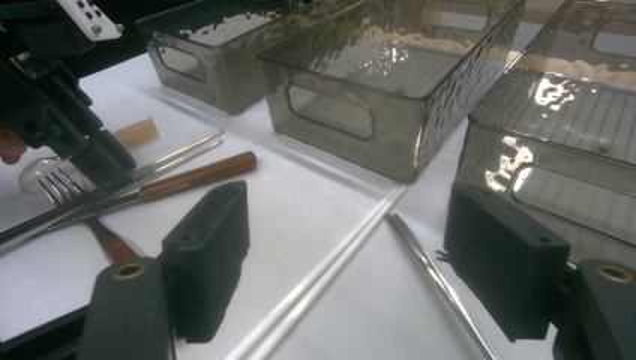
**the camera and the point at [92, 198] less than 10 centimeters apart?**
no

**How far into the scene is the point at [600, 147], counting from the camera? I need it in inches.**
~10.7 inches

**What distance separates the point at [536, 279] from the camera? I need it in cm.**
~6.9 centimeters

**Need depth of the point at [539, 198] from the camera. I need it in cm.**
~23.3 centimeters

